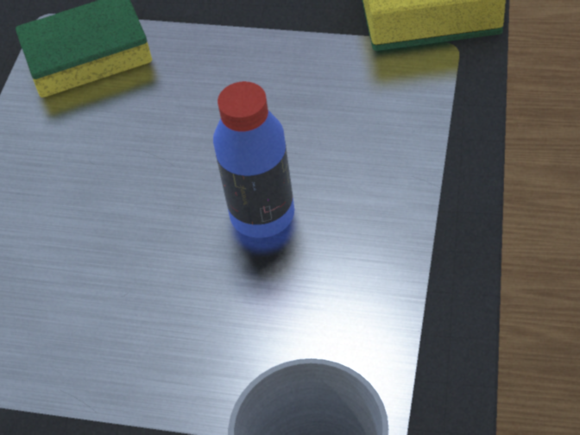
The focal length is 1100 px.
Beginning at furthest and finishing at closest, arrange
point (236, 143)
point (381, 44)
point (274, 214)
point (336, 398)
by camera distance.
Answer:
point (381, 44), point (274, 214), point (236, 143), point (336, 398)

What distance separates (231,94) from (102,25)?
8.63 inches

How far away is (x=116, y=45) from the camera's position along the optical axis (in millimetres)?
836

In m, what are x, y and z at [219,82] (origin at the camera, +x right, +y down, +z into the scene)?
(-0.054, -0.103, 0.840)

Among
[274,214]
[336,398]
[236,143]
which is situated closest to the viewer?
[336,398]

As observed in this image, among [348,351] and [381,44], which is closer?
[348,351]

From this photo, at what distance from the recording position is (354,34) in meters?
0.860

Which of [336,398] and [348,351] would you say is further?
[348,351]

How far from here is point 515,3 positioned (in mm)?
2216

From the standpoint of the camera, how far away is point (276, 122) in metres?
0.692

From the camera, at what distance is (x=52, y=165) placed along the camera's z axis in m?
0.805

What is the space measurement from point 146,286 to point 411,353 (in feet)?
0.598

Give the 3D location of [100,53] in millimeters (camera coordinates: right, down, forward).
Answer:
(-143, -124, 833)

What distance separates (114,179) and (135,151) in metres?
0.028

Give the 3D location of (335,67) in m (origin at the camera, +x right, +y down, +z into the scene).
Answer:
(0.035, -0.114, 0.839)

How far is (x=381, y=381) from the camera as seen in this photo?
67.5cm

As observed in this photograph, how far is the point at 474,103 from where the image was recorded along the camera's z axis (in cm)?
80.5

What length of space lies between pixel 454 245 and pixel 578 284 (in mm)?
1139

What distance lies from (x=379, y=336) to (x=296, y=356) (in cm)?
5.4

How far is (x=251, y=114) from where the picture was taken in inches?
26.12

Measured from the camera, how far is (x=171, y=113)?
0.825 metres

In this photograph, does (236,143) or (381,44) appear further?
(381,44)

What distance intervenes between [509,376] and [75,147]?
107.7 cm
